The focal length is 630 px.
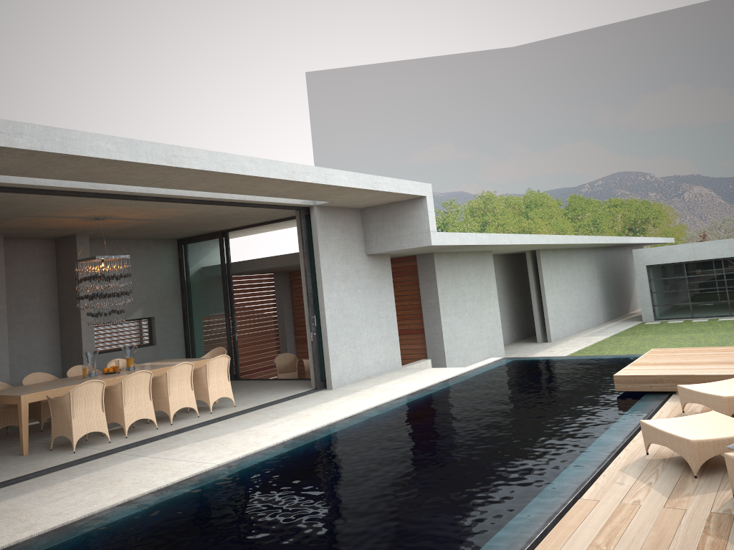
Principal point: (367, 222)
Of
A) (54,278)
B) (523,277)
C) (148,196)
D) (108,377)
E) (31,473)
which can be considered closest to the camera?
(31,473)

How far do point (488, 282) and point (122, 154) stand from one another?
1211 cm

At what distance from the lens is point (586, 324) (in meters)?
23.4

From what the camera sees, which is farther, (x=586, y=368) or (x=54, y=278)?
(x=54, y=278)

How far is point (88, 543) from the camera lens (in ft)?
15.8

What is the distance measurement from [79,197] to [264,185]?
94.6 inches

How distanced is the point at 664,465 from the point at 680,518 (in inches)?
44.7

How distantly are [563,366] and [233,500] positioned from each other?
23.6 feet

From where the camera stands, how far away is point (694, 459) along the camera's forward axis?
4.86m

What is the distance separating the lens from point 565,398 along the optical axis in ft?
27.3

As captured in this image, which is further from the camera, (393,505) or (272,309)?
(272,309)

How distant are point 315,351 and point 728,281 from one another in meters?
18.1

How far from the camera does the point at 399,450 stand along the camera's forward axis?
662cm

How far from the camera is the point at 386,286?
42.4ft

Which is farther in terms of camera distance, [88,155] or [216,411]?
[216,411]

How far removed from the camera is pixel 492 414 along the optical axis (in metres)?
7.85

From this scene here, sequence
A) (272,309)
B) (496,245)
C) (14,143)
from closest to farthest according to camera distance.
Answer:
(14,143) < (496,245) < (272,309)

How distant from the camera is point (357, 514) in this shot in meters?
4.87

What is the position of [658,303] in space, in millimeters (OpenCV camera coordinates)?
(11064, 3094, 24053)

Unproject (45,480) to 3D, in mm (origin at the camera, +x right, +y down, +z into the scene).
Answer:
(-3471, 2799, 6839)

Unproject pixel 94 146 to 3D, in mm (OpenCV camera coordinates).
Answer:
(-2710, -752, 6312)

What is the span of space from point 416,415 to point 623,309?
74.2 feet

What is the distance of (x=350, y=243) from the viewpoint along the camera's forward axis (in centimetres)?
1211
